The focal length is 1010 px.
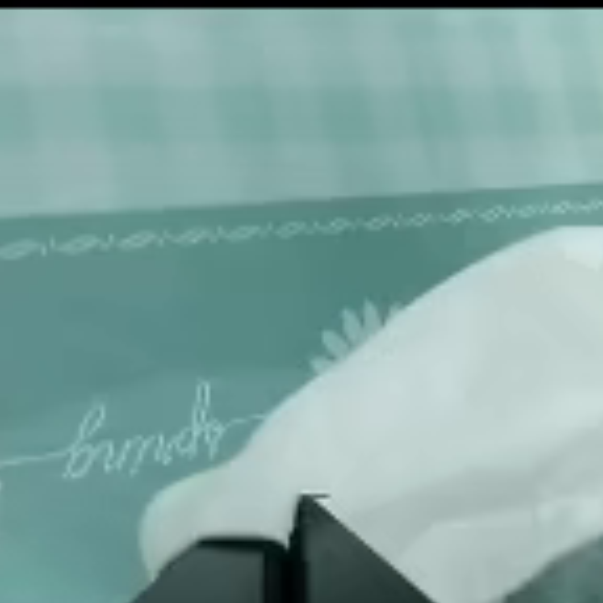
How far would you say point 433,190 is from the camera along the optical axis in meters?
0.697

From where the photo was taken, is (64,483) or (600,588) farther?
(600,588)

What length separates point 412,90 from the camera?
714mm

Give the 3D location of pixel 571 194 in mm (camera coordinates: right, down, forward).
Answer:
(204, -80, 767)

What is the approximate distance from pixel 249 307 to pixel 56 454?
5.78 inches

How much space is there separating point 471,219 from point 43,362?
32.5cm

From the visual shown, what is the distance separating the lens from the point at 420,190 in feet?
2.269

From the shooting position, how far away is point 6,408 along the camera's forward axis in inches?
19.86

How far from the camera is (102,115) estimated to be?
23.07 inches

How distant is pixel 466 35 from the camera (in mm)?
758

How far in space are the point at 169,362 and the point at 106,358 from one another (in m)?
0.036

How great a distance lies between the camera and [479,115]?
2.429ft

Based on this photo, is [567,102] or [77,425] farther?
[567,102]

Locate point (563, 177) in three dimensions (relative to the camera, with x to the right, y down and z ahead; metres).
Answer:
(0.197, -0.093, 0.767)

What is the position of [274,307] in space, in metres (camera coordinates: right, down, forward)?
(-0.016, 0.004, 0.605)

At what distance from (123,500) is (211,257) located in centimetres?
15.3

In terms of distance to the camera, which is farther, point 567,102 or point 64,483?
point 567,102

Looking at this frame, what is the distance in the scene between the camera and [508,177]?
737mm

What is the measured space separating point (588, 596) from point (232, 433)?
0.290 metres

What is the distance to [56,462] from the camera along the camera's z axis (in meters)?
0.511

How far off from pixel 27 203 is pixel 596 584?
17.78 inches
